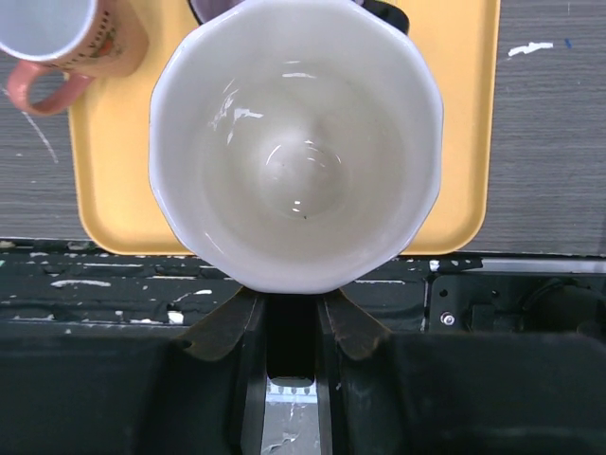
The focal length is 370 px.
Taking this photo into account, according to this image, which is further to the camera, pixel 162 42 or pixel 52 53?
pixel 162 42

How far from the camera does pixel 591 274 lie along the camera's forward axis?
0.936ft

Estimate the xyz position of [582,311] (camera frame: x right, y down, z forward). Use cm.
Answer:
(18.3, 5.1, 23.6)

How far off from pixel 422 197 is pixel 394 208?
0.010m

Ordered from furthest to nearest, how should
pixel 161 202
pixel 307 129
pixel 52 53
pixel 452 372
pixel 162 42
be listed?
pixel 162 42, pixel 52 53, pixel 307 129, pixel 161 202, pixel 452 372

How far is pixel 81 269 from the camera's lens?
0.307 metres

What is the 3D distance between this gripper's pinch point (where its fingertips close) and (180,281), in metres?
0.183

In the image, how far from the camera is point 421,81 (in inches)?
4.02

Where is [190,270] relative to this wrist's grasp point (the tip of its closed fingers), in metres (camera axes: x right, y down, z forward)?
(-0.085, 0.014, 0.154)

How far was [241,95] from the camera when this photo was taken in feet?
0.398

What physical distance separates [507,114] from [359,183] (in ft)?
0.686

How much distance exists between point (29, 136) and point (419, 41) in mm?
306

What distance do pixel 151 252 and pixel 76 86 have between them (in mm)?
127

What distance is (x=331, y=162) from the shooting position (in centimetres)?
13.5

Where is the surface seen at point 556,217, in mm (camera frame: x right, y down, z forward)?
(199, -11, 284)

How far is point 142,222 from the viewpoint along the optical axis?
0.294 meters

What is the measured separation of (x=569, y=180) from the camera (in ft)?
0.915

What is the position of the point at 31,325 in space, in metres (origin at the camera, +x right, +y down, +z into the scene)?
(-0.227, 0.080, 0.313)

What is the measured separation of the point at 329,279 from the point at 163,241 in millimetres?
221

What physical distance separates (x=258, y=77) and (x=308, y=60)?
0.017m

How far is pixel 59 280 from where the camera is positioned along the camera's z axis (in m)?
0.309

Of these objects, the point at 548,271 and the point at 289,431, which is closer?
the point at 548,271

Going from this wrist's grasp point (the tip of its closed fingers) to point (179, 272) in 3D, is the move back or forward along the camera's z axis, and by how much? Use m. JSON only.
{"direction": "forward", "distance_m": 0.155}

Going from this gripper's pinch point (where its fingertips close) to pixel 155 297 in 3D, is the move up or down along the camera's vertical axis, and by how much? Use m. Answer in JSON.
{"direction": "down", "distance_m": 0.036}

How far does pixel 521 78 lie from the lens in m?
0.268

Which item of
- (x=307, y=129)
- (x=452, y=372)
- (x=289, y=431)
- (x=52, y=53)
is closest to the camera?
(x=452, y=372)

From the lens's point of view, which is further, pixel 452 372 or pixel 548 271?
pixel 548 271
